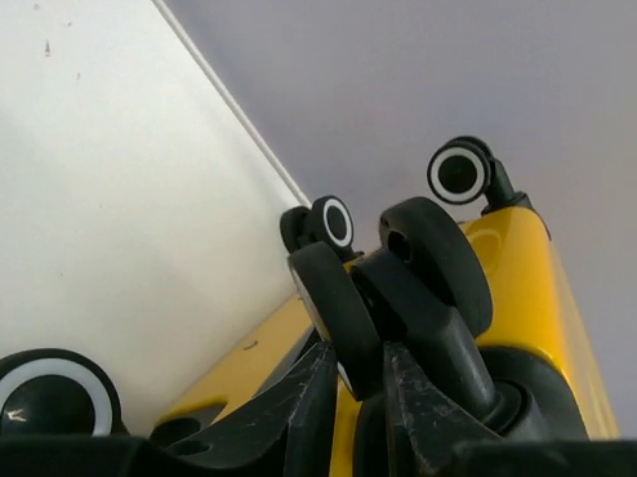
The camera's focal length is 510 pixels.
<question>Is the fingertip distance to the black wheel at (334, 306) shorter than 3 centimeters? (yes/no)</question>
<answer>Yes</answer>
